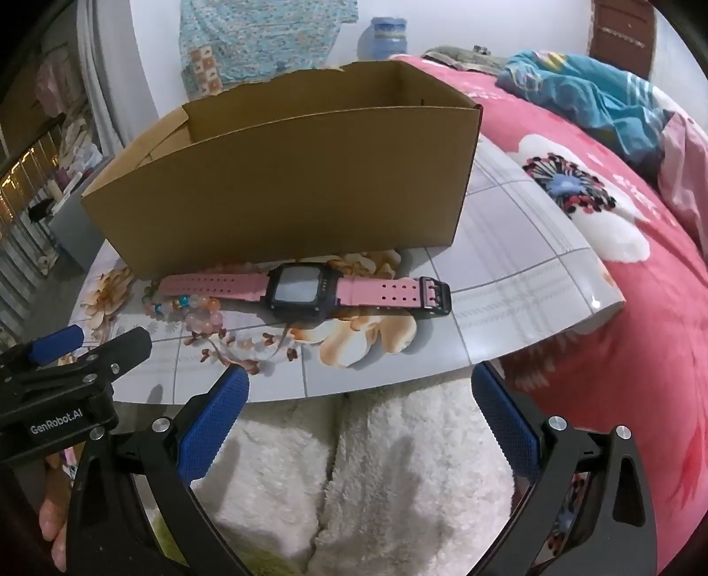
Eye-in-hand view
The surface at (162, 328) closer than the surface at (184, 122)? yes
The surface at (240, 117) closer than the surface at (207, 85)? yes
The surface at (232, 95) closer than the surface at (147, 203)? no
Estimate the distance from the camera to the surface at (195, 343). ~18 cm
